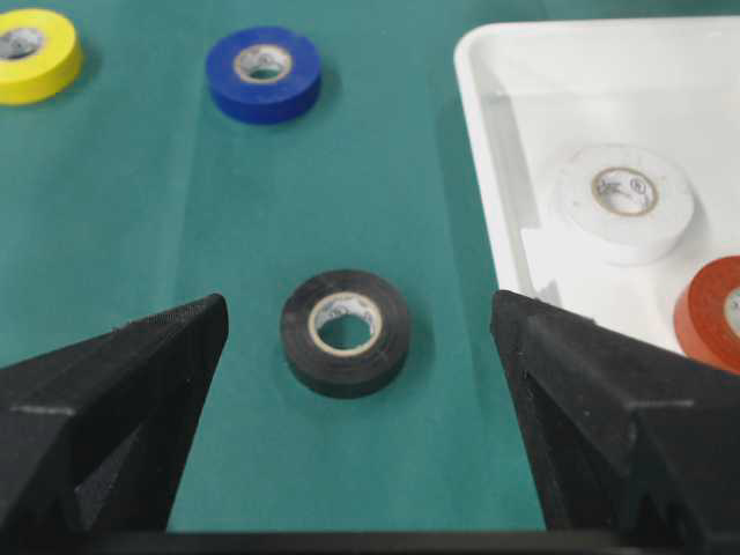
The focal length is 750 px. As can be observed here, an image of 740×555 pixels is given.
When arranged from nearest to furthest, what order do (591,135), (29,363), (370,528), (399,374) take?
(29,363)
(370,528)
(399,374)
(591,135)

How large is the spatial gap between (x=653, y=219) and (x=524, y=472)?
16.3 cm

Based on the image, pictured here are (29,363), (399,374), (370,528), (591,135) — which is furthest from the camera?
(591,135)

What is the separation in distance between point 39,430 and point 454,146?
0.417 metres

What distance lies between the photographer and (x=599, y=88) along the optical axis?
49.9 centimetres

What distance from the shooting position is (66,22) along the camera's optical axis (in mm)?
514

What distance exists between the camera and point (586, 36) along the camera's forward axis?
0.475 meters

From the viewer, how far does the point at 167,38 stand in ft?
1.752

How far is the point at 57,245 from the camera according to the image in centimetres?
43.0

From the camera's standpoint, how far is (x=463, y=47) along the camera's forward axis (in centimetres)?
46.6

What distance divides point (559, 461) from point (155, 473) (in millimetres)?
66

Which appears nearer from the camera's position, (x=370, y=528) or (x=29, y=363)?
(x=29, y=363)

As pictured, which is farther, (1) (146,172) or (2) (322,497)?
(1) (146,172)

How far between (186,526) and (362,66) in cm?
32.7

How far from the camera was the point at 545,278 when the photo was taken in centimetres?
41.7

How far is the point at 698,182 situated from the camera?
0.458 meters

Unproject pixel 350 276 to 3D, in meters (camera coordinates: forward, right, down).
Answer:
(0.401, -0.008, -0.006)

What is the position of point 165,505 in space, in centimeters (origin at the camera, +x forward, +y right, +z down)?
(12.6, -3.4, 3.6)

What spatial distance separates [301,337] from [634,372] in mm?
286

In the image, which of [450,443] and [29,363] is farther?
[450,443]

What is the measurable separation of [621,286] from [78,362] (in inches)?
14.07

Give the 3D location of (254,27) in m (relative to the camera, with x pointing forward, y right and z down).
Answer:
(0.543, -0.080, -0.189)

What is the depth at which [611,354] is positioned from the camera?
11.0 centimetres
